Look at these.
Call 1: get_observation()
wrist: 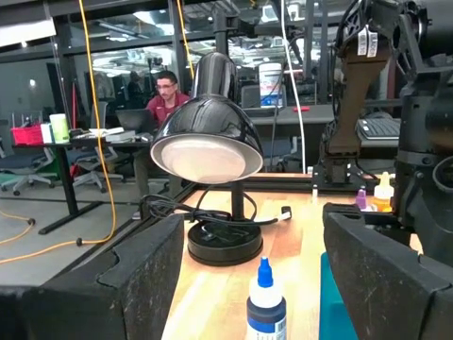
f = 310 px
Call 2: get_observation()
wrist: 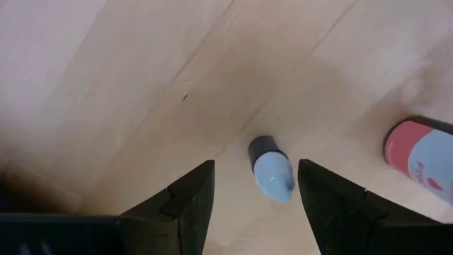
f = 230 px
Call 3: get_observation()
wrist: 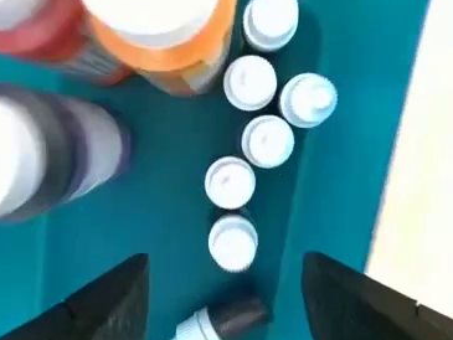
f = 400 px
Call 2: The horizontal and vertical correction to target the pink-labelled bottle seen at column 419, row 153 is 9 cm right and 0 cm up.
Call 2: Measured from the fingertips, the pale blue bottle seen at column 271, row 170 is 1 cm away.
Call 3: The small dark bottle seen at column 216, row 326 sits 7 cm from the gripper's fingertips.
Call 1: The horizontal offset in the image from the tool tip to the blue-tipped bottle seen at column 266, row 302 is 2 cm right.
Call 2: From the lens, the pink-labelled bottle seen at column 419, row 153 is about 11 cm away.
